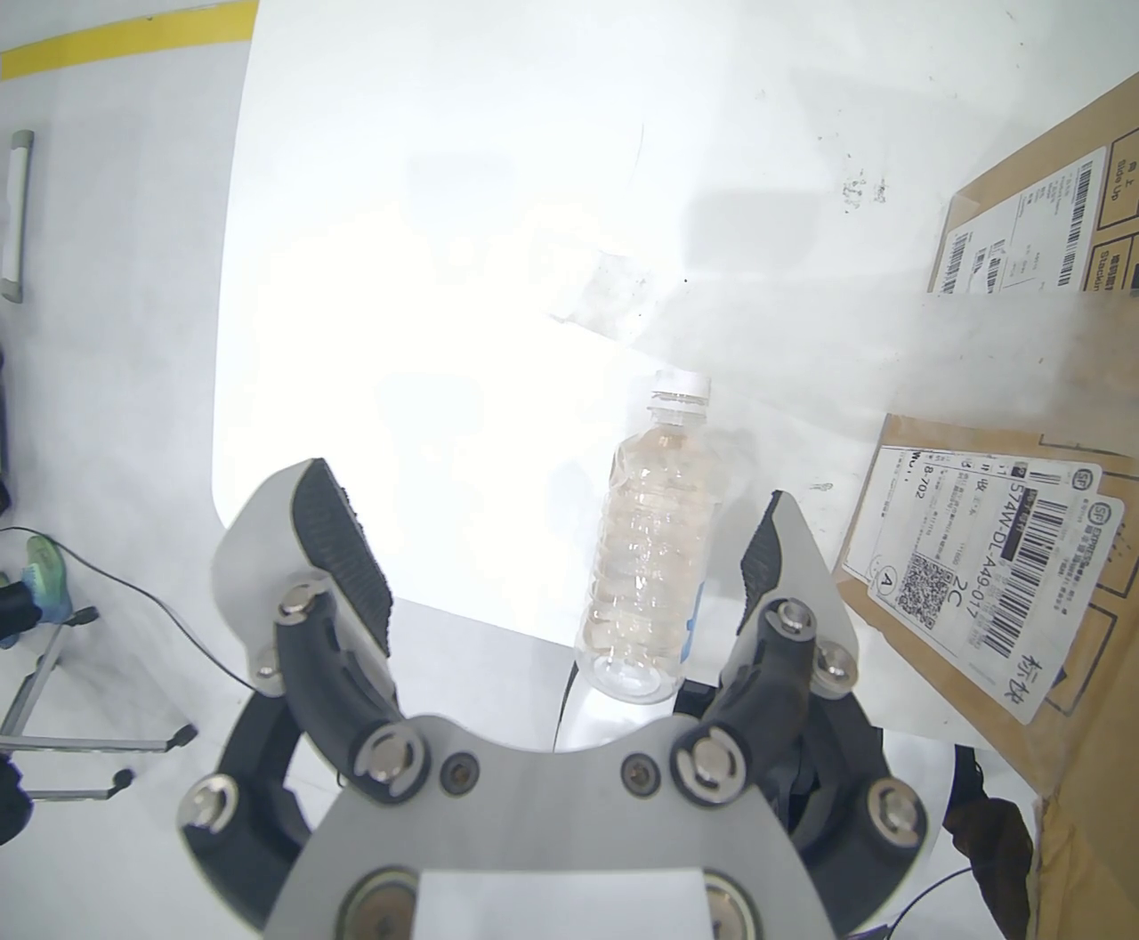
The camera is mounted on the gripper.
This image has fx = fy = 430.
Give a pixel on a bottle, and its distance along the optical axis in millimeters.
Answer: [656, 552], 220 millimetres
